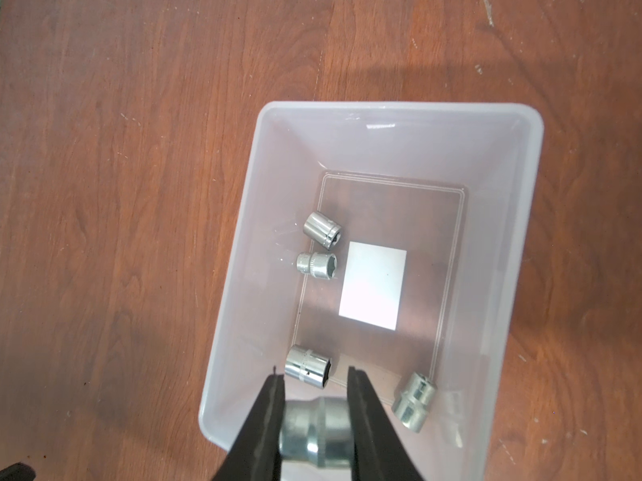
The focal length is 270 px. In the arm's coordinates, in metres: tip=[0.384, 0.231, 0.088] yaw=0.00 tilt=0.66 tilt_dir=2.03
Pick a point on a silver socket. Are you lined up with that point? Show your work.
Silver socket: pixel (315, 433)
Going straight down, the gripper lands at: (319, 390)
Gap right in the image ≈ 0.007 m
Gap up in the image ≈ 0.000 m
Image right, in the arm's axes = (cos(yaw), sin(yaw)) = (cos(0.00), sin(0.00)) = (1.000, 0.000)
Image up, in the arm's axes = (-sin(yaw), cos(yaw)) = (0.000, 1.000)
Move = gap right · image right + gap up · image up = 0.007 · (1.000, 0.000) + 0.000 · (0.000, 1.000) = (0.007, 0.000) m
New position = tip + move = (0.384, 0.231) + (0.007, 0.000) = (0.391, 0.231) m
Distance to move = √(0.007² + 0.000²) = 0.007 m
Lined up (within 0.02 m)? 0.007 < 0.02, so yes
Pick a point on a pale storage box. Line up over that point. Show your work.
Pale storage box: pixel (524, 207)
Going straight down, the gripper lands at: (319, 390)
Gap right in the image ≈ 0.067 m
Gap up in the image ≈ 0.059 m
Image right, in the arm's axes = (cos(yaw), sin(yaw)) = (cos(0.00), sin(0.00)) = (1.000, 0.000)
Image up, in the arm's axes = (-sin(yaw), cos(yaw)) = (0.000, 1.000)
Move = gap right · image right + gap up · image up = 0.067 · (1.000, 0.000) + 0.059 · (0.000, 1.000) = (0.067, 0.059) m
New position = tip + move = (0.384, 0.231) + (0.067, 0.059) = (0.451, 0.290) m
Distance to move = √(0.067² + 0.059²) = 0.089 m
Lined up already (within 0.02 m)? 0.089 ≥ 0.02, so no
